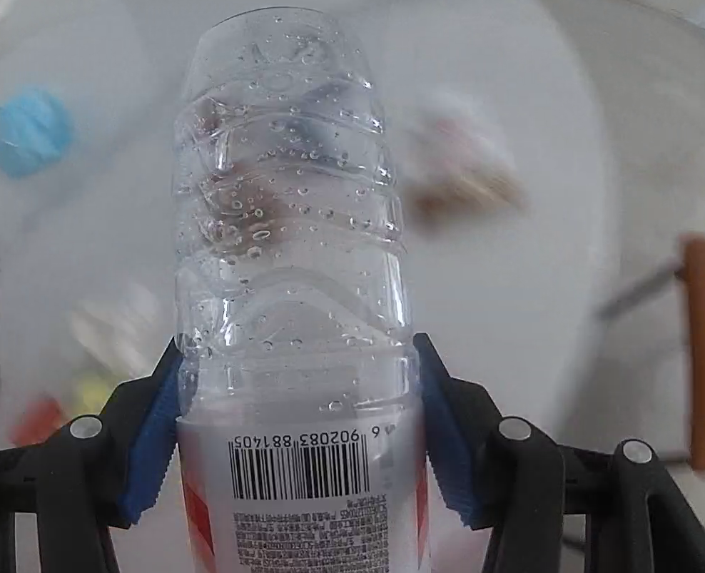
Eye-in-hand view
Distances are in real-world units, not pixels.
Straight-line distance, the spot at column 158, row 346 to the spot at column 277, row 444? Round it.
25 cm
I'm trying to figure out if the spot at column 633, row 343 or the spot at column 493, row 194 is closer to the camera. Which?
the spot at column 493, row 194
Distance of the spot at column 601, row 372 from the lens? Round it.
103 cm
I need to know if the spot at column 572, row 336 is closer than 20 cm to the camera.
no
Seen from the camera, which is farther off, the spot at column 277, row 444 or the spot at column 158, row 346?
the spot at column 158, row 346
